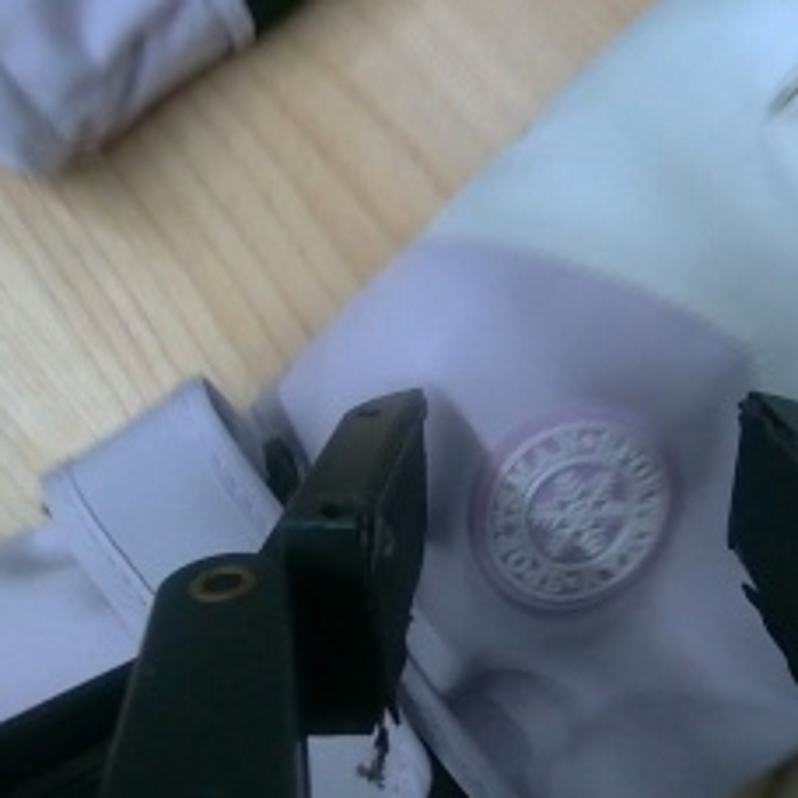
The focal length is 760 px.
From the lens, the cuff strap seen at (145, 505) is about 10.5 centimetres away.
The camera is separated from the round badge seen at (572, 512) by 12.3 centimetres.
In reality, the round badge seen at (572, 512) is 2.6 centimetres wide.
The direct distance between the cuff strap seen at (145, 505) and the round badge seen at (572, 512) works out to 6.4 centimetres.
